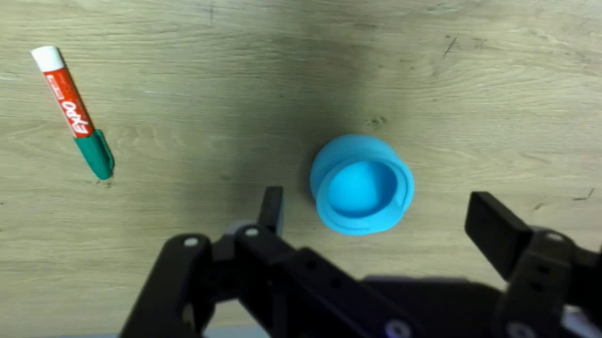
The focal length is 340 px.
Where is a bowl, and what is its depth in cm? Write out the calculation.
Position in the image: (360, 223)
Endpoints: (311, 193), (411, 173)
Apparent span = √((411 − 311)² + (193 − 173)²) = 102 px
Actual span ≈ 10.0 cm
Depth = focal length × actual span / apparent span = 340 × 10.0 / 102 = 33.3 cm
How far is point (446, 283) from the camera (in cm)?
9.6
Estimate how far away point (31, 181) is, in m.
0.350
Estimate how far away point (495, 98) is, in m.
0.390
